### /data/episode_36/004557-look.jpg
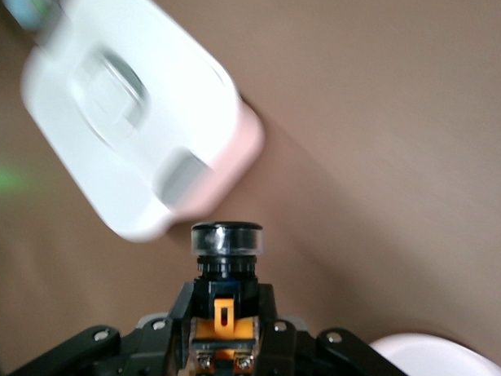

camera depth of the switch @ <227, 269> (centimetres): 14
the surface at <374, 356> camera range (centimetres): 10
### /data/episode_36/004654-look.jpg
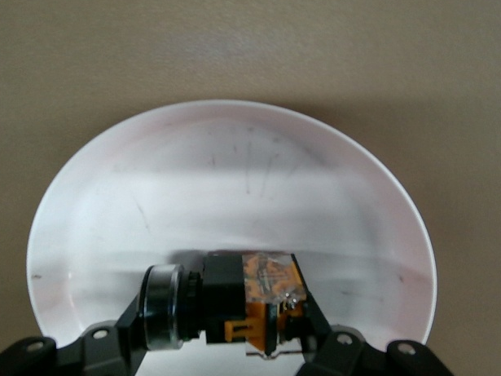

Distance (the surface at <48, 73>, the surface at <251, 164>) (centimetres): 10
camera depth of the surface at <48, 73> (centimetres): 14
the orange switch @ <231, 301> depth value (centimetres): 12
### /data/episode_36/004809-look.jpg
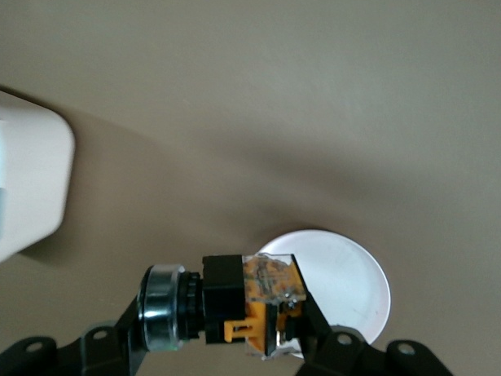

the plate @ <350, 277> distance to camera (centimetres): 41
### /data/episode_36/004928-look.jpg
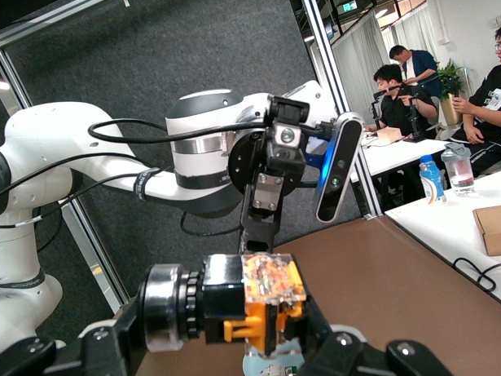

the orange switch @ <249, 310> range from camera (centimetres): 12
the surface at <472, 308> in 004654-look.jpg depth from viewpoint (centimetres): 16
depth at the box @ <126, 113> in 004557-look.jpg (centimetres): 38
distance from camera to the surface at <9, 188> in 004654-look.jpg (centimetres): 15
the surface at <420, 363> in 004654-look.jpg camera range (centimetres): 10
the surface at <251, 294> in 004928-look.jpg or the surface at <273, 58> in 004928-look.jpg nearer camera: surface at <251, 294> in 004928-look.jpg
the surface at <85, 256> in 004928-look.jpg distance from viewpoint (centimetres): 136
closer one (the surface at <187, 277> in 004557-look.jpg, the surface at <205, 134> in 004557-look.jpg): surface at <205, 134> in 004557-look.jpg
